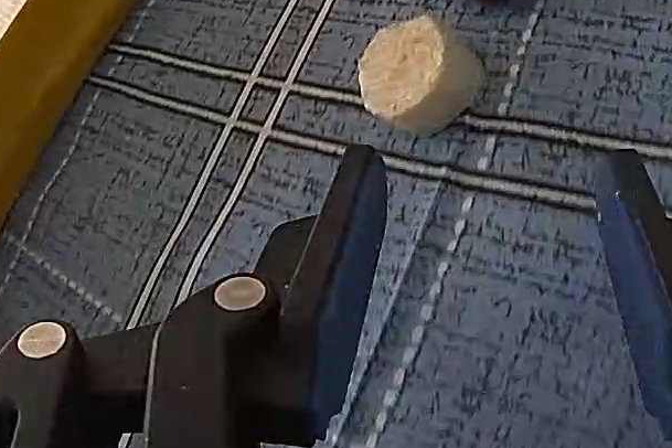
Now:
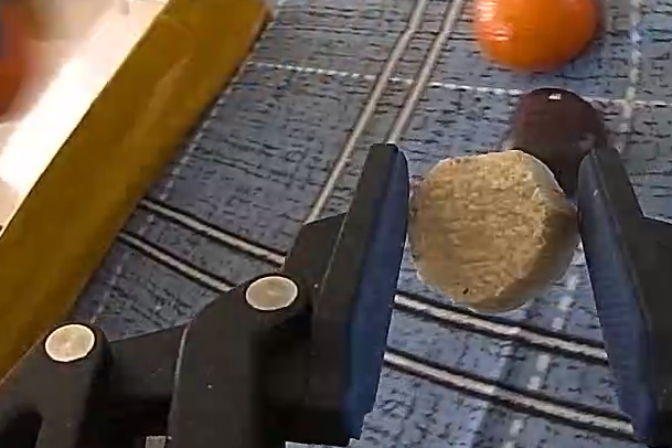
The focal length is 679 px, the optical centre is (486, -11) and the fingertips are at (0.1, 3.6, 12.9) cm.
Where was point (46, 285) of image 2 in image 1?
[16, 135]
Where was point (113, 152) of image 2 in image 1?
[77, 8]
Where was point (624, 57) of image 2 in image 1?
out of view
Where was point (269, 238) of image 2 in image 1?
[234, 60]
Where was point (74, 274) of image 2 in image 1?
[44, 119]
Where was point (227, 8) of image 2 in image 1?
out of view
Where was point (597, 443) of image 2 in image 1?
[541, 212]
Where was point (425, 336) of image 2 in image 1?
[380, 130]
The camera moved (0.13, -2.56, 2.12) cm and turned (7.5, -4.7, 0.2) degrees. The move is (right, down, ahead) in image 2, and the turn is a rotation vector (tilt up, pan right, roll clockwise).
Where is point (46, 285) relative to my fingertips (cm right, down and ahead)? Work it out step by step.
Same point in image 1: (16, 135)
Lens distortion: too large to triangulate
Depth by eye ≈ 18.3 cm
Right of the camera ≈ -15.3 cm
Down from the camera ≈ 10.3 cm
From the fingertips = (right, down, depth) - fingertips = (-15.3, 10.3, 18.3) - (0.1, 3.6, 12.9) = (-15.4, 6.7, 5.4) cm
Would the fingertips close on that exact spot? no
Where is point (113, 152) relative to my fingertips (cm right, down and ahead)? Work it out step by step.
Same point in image 1: (77, 8)
Lens distortion: too large to triangulate
Depth by eye ≈ 20.9 cm
Right of the camera ≈ -13.2 cm
Down from the camera ≈ 5.8 cm
From the fingertips = (right, down, depth) - fingertips = (-13.2, 5.8, 20.9) - (0.1, 3.6, 12.9) = (-13.3, 2.2, 8.0) cm
Would the fingertips close on that exact spot? no
